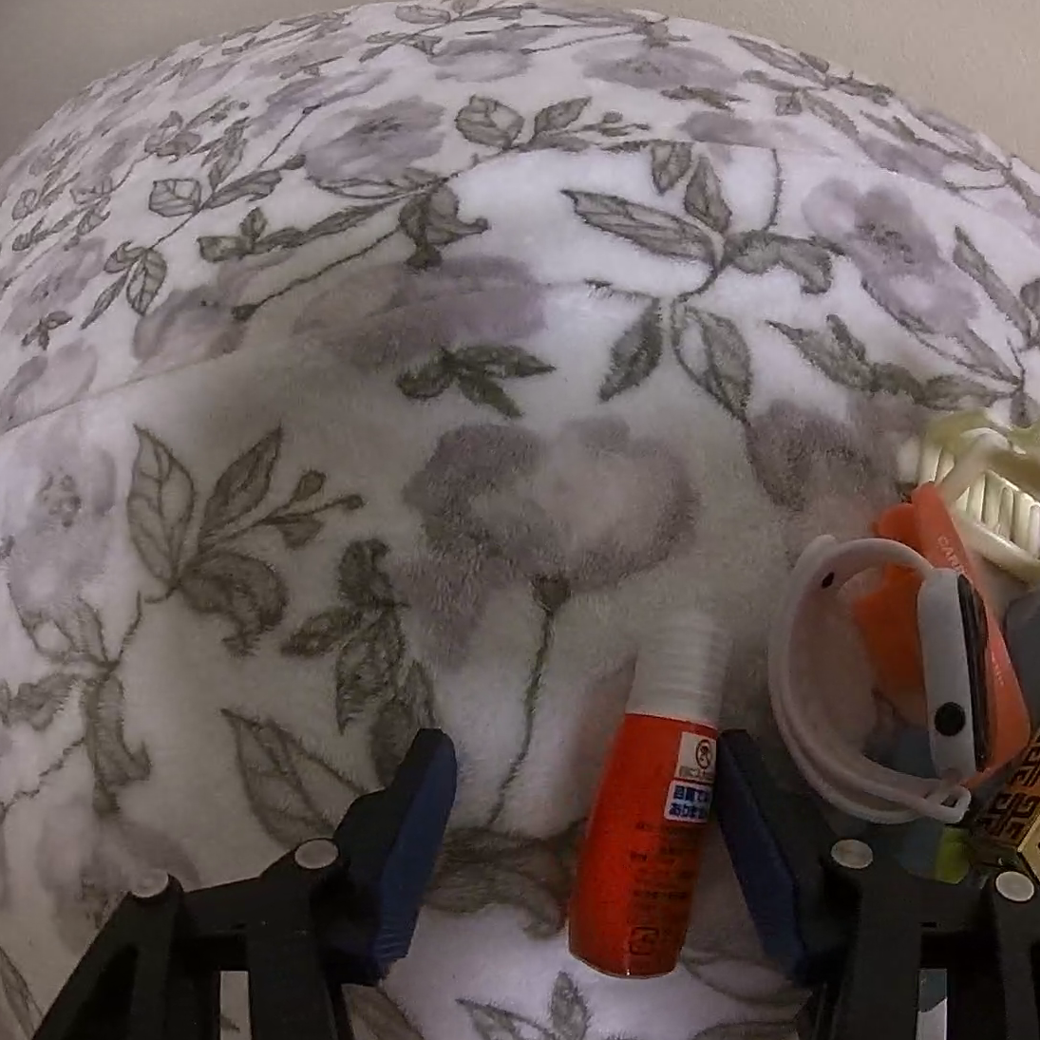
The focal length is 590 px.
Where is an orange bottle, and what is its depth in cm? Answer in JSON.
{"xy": [649, 842], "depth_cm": 10.1}
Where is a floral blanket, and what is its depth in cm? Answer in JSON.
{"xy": [294, 415], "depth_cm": 13.9}
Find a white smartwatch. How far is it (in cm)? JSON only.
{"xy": [951, 673], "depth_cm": 8.3}
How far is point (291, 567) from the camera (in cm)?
13.2
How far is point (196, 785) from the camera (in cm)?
11.8
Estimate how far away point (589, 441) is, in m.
0.141
